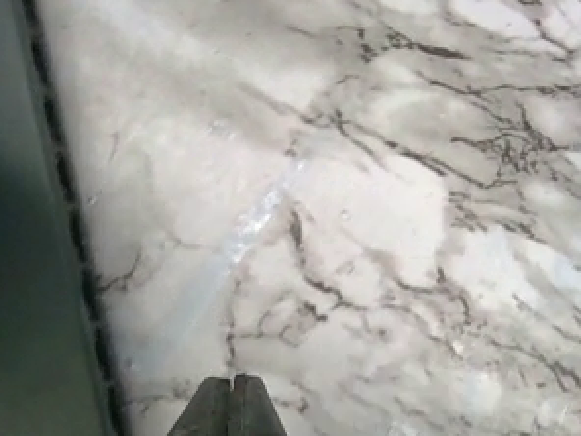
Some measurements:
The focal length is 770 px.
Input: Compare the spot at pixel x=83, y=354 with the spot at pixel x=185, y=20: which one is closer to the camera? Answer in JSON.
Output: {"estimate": "spot at pixel x=83, y=354"}
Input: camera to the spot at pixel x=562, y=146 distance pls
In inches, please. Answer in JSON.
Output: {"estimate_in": 7.9}
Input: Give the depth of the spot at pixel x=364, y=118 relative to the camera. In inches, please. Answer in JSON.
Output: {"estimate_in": 7.9}
